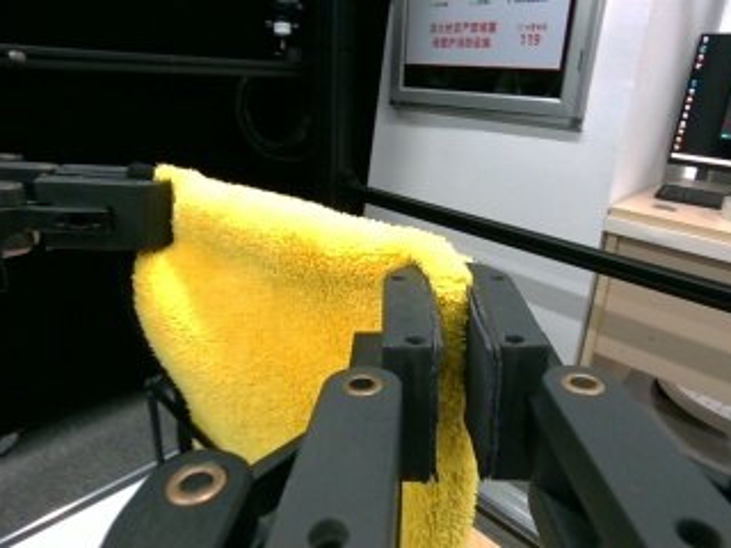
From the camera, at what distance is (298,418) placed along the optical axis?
0.529 feet

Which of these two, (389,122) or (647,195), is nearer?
(647,195)

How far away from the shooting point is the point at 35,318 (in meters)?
1.36

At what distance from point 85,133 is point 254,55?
46.0 cm

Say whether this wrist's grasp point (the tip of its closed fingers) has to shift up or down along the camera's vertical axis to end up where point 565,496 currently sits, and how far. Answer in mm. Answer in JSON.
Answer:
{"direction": "down", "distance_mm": 24}

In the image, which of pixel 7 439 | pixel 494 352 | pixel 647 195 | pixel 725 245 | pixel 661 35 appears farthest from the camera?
pixel 7 439

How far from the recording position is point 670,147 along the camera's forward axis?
1.42 meters

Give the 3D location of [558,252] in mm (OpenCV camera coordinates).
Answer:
(398, -45, 996)

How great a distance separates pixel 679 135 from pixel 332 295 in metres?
1.62

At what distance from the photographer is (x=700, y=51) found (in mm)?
1311

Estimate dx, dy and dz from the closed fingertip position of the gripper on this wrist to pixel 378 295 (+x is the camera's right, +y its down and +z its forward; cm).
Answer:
(-1.4, -0.1, 1.5)

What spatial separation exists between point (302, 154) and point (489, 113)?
1.866 ft

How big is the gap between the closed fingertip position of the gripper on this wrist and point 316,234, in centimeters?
4.5

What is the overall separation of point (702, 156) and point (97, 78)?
158.8 centimetres

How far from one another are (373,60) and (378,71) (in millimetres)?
35

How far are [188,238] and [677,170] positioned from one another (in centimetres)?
162.4

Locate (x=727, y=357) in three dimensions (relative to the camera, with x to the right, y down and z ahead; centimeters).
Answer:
(86.0, 19.9, 111.3)

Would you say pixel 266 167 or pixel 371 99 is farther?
pixel 266 167

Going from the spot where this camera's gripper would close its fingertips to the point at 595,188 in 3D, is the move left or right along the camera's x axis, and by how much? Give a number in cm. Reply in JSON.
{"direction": "right", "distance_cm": 55.9}

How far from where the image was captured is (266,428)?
0.560 ft

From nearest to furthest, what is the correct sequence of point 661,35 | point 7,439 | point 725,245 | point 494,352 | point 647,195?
point 494,352
point 725,245
point 661,35
point 647,195
point 7,439

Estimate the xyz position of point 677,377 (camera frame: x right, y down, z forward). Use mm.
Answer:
(798, 267, 1211)

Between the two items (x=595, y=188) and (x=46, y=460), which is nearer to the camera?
(x=595, y=188)

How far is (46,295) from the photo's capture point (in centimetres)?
135.9

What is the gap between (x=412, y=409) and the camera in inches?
3.02

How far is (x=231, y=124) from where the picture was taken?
54.55 inches

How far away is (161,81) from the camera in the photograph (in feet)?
4.02
